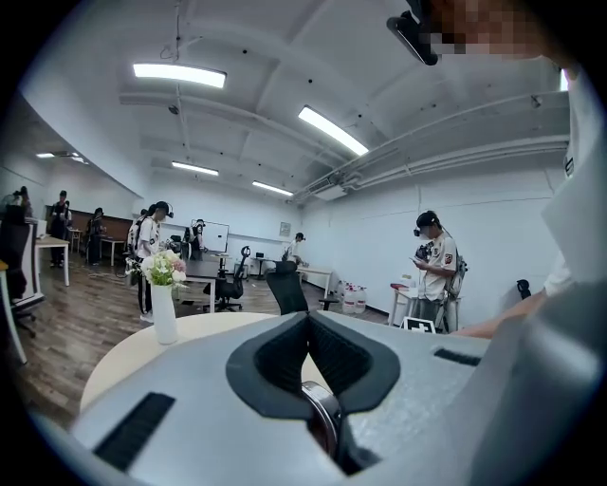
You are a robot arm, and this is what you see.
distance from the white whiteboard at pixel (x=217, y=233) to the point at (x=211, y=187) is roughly 1.6 m
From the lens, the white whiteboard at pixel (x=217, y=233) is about 4.3 m away.
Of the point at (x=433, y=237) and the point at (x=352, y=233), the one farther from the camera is the point at (x=352, y=233).
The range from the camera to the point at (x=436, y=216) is 1.2 m.
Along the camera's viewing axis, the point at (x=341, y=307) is 3.0 m out.
